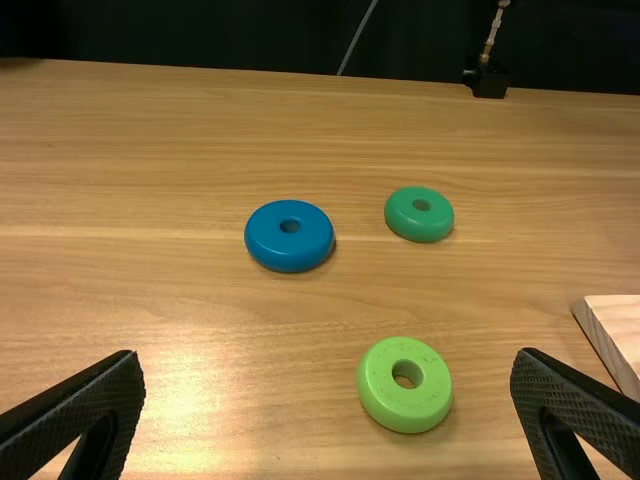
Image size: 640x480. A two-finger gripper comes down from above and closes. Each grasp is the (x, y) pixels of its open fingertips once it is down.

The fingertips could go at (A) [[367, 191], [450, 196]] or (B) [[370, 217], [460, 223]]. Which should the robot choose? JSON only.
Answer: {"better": "B", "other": "slips"}

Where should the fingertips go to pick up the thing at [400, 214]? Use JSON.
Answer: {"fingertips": [[372, 206], [463, 233]]}

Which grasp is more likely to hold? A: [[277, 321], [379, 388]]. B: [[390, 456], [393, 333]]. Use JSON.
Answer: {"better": "B", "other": "finger_hits_object"}

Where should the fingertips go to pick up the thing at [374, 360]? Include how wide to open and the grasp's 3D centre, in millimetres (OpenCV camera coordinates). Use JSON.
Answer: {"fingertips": [[342, 359], [464, 425]], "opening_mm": 74, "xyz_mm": [43, 85, 218]}

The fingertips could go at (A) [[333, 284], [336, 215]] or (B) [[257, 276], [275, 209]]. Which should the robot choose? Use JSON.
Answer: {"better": "B", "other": "slips"}

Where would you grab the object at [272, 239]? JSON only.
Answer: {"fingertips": [[231, 240], [345, 243]]}

